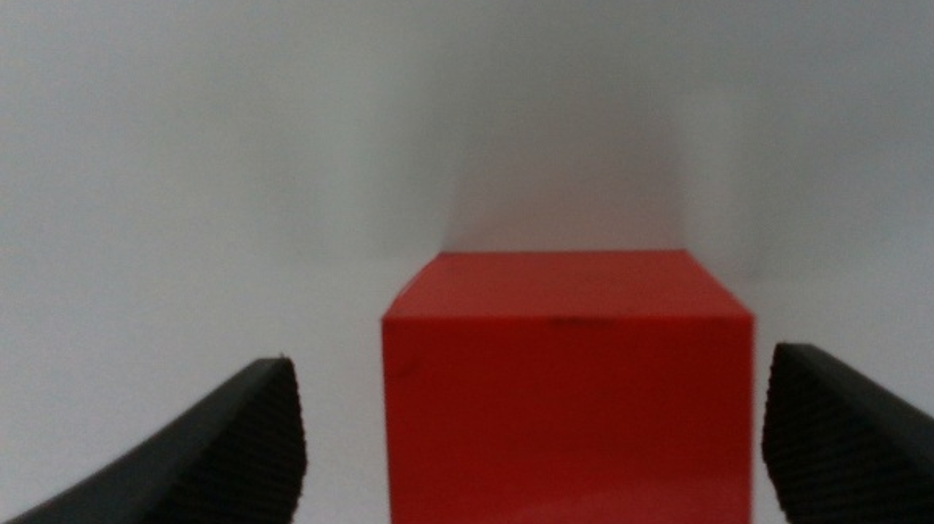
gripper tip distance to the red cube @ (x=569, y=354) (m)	0.024
